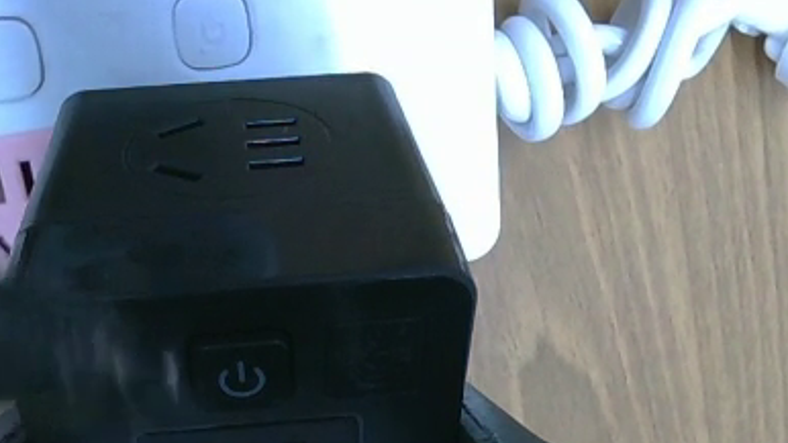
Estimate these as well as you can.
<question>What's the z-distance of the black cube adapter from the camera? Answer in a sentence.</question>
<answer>The z-distance from the camera to the black cube adapter is 4.1 inches.</answer>
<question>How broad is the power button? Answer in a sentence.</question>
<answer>To fit around the power button, the fingers should spread 0.5 inches.</answer>
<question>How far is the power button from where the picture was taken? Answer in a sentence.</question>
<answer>The picture puts the power button at a depth of 4.1 inches.</answer>
